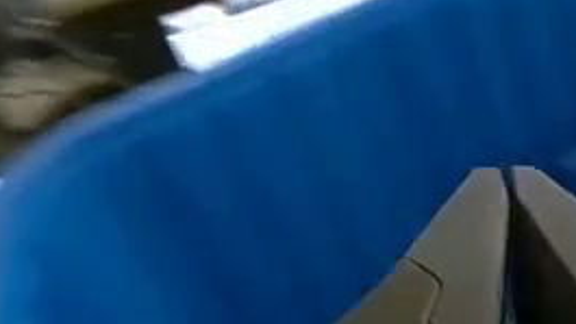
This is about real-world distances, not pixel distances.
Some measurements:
How much distance lies between the spot at pixel (66, 83) and the spot at pixel (214, 292), point to point?
0.247 m.

Which one is closer to the lens, the spot at pixel (18, 70) or the spot at pixel (183, 11), in this image?
The spot at pixel (18, 70).

What's the camera's distance to the spot at pixel (214, 292)?
0.373 m.

Find out if the spot at pixel (394, 288) is farther than 0.05 m from the camera
(yes/no)
Yes.

